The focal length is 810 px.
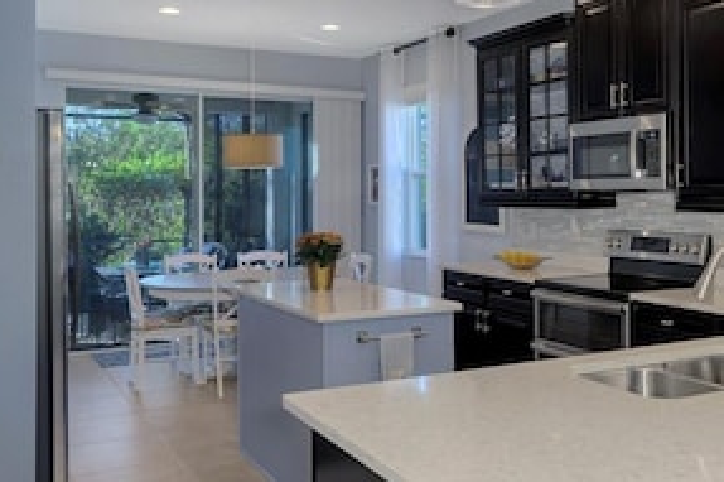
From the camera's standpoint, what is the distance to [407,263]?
7.04 meters

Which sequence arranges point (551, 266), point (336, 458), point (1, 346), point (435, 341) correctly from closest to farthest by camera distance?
point (336, 458) < point (1, 346) < point (435, 341) < point (551, 266)

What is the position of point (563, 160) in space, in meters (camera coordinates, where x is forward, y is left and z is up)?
(4.69, -1.19, 0.48)

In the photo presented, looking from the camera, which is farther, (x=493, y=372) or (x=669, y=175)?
(x=669, y=175)

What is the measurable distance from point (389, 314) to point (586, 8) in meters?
2.16

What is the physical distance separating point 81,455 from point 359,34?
3787mm

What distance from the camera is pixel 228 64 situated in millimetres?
7107

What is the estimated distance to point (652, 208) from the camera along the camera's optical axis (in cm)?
439

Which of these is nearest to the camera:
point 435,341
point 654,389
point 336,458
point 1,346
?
point 336,458

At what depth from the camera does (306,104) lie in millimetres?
7526

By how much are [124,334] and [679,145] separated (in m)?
5.07

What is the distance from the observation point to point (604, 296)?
3837 millimetres

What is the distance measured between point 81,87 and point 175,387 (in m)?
2.61

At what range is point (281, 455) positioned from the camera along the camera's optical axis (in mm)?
3829

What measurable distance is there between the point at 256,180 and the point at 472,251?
2.33m

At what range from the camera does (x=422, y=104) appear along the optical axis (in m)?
6.85

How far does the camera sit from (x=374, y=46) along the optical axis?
7075 mm

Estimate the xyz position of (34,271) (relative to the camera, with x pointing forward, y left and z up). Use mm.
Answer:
(3078, 1208, -103)

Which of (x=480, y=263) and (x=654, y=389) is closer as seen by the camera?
(x=654, y=389)

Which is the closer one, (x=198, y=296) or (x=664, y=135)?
(x=664, y=135)

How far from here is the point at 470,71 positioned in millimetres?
6026

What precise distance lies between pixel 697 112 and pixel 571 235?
4.89 feet

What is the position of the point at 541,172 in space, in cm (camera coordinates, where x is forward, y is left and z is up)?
(491, -111, 43)
